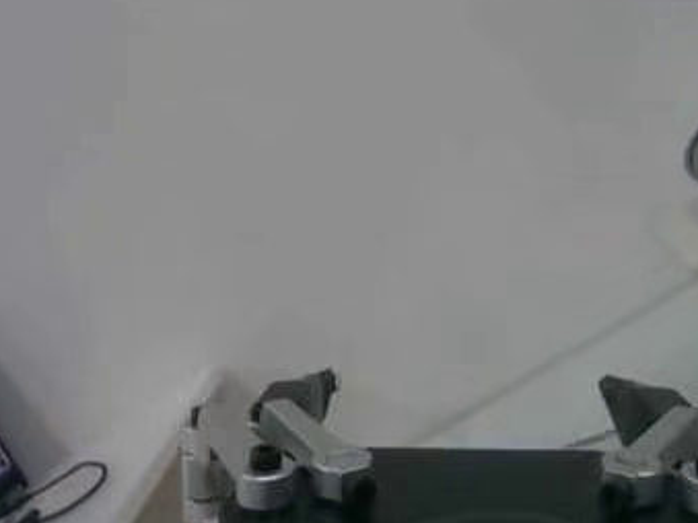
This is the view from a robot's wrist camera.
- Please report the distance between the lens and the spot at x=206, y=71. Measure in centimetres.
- approximately 71.3 cm
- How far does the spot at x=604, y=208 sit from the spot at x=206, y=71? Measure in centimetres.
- approximately 44.1 cm
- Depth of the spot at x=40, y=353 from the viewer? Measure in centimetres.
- approximately 83.4 cm
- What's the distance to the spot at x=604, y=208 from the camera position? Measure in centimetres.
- approximately 69.4 cm
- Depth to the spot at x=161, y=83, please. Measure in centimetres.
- approximately 72.4 cm
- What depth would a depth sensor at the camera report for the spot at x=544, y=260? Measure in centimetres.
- approximately 72.0 cm
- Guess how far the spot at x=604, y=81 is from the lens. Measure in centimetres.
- approximately 65.6 cm
